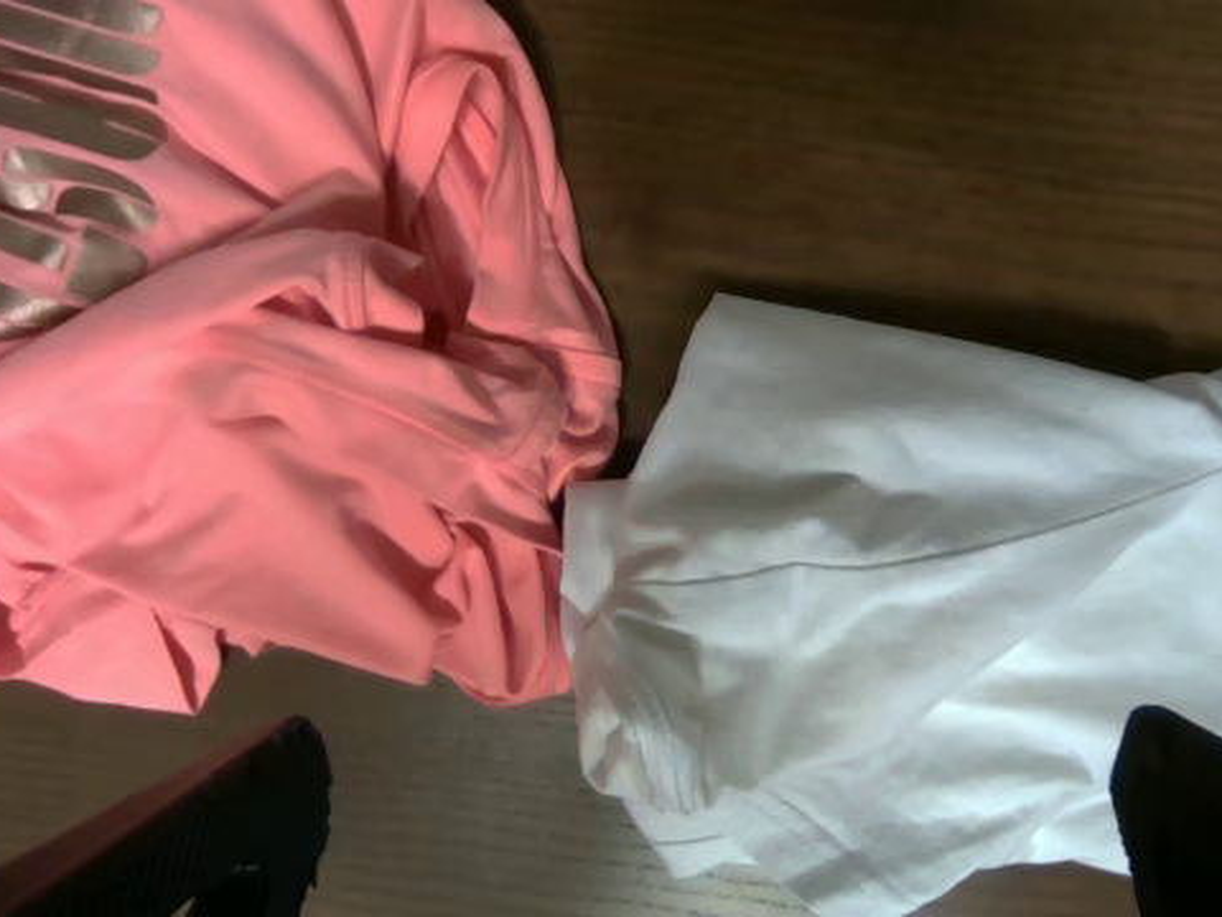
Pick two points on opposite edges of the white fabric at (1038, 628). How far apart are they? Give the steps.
True span ≈ 16.0 cm
Opposite edges: (1038, 360), (1038, 862)
Span in pixels = 862 − 360 = 502 px
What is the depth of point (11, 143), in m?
0.217
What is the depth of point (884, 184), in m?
0.257
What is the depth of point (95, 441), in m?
0.244
